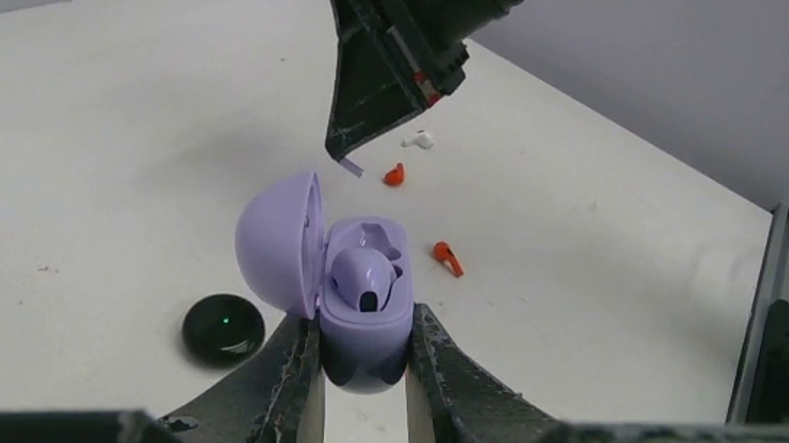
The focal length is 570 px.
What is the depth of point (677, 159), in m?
0.716
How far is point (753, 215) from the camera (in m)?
0.639
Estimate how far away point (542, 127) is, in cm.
65.2
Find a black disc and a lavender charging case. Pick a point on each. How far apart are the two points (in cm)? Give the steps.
Black disc: at (224, 328), depth ≈ 33.4 cm
Lavender charging case: at (346, 278), depth ≈ 12.0 cm
Difference across the image ≈ 9.0 cm
Depth difference = 33.4 - 12.0 = 21.4 cm
Total distance = sqrt(difference across the image^2 + depth difference^2) = sqrt(9.0^2 + 21.4^2) = 23.2 cm
